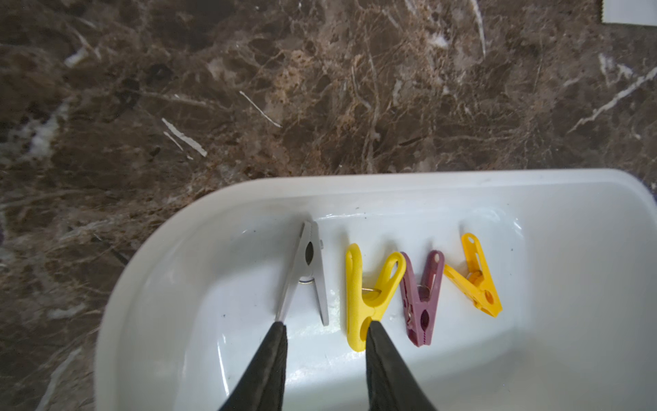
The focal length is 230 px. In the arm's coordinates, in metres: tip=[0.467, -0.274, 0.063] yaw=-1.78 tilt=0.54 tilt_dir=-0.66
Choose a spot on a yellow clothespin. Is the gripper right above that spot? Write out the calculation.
Yellow clothespin: at (477, 287)
Going straight down, the gripper lands at: (307, 298)
Gap right in the image ≈ 0.110 m
Gap up in the image ≈ 0.000 m
Image right, in the arm's axes = (cos(yaw), sin(yaw)) = (cos(-1.78), sin(-1.78)) = (-0.208, -0.978)
Image up, in the arm's axes = (-sin(yaw), cos(yaw)) = (0.978, -0.208)
Move = gap right · image right + gap up · image up = 0.110 · (-0.208, -0.978) + 0.000 · (0.978, -0.208) = (-0.023, -0.108) m
Goal = tip + move = (0.467, -0.274) + (-0.023, -0.108) = (0.444, -0.382) m
Distance to move = √((-0.023)² + (-0.108)²) = 0.110 m
Lined up (within 0.02 m)? 0.110 ≥ 0.02, so no
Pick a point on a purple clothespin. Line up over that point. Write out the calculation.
Purple clothespin: at (418, 294)
Going straight down, the gripper lands at: (307, 298)
Gap right in the image ≈ 0.066 m
Gap up in the image ≈ 0.000 m
Image right, in the arm's axes = (cos(yaw), sin(yaw)) = (cos(-1.78), sin(-1.78)) = (-0.208, -0.978)
Image up, in the arm's axes = (-sin(yaw), cos(yaw)) = (0.978, -0.208)
Move = gap right · image right + gap up · image up = 0.066 · (-0.208, -0.978) + 0.000 · (0.978, -0.208) = (-0.014, -0.065) m
Goal = tip + move = (0.467, -0.274) + (-0.014, -0.065) = (0.453, -0.339) m
Distance to move = √((-0.014)² + (-0.065)²) = 0.066 m
Lined up to begin with (within 0.02 m)? 0.066 ≥ 0.02, so no
